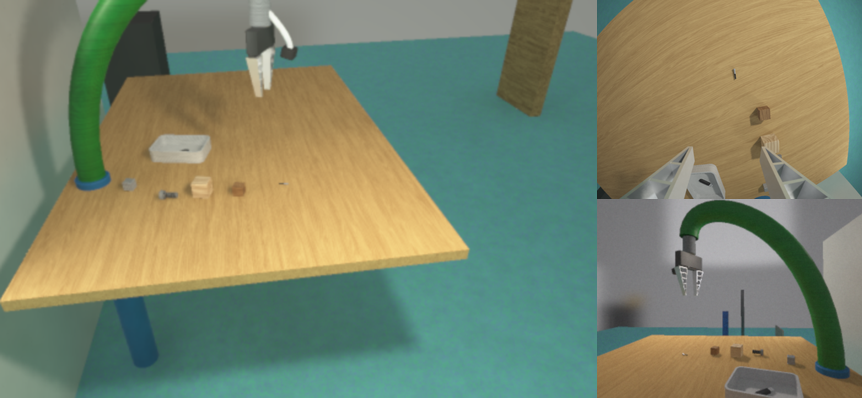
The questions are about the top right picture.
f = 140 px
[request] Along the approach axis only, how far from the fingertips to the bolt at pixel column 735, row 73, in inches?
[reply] Approx. 9.3 in.
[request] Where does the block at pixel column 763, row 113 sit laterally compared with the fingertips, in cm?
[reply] 8.8 cm to the right.
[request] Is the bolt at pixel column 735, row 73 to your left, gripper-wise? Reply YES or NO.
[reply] NO.
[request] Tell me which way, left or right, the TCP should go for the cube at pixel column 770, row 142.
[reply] Right.
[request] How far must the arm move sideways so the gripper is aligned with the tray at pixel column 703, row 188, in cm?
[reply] 9.1 cm to the left.
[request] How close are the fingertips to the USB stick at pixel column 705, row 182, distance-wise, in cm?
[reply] Approx. 39.1 cm.
